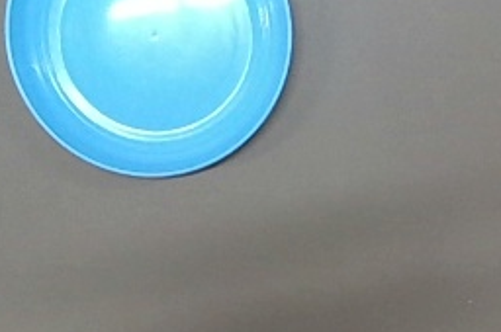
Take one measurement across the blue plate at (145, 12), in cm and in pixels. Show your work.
Physical span ≈ 19.5 cm
Edges: (6, 32), (290, 32)
Span in pixels = 290 - 6 = 284 px
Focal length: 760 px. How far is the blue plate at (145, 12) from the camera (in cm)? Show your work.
Distance from the camera = focal length · physical span / span in pixels = 760 · 19.5 / 284 = 52.2 cm
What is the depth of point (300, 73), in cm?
54.6
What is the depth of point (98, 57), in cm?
53.6
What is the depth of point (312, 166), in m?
0.556
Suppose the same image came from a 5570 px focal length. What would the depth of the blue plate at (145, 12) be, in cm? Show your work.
Distance from the camera = focal length · physical span / span in pixels = 5570 · 19.5 / 284 = 382.4 cm
